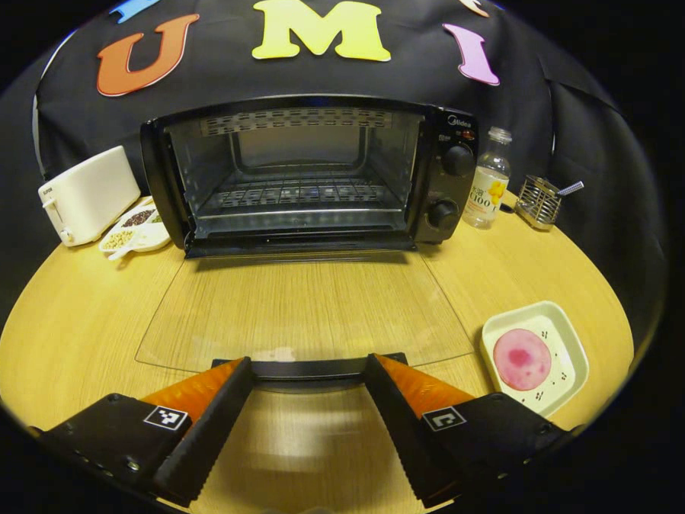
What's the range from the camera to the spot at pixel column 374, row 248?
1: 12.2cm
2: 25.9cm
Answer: 2
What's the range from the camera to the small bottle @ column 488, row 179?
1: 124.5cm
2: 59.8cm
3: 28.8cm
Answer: 3
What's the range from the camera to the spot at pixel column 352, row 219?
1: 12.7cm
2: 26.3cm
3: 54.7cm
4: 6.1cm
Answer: 2
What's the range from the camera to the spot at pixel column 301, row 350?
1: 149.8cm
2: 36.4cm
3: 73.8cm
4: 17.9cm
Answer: 4
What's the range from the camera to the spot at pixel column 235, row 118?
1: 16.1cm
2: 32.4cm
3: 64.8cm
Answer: 1
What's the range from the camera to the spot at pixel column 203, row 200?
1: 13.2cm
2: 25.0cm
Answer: 2
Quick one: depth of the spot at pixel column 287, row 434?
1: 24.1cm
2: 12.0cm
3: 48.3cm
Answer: 2
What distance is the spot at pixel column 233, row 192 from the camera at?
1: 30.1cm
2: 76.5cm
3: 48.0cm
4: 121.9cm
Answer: 1
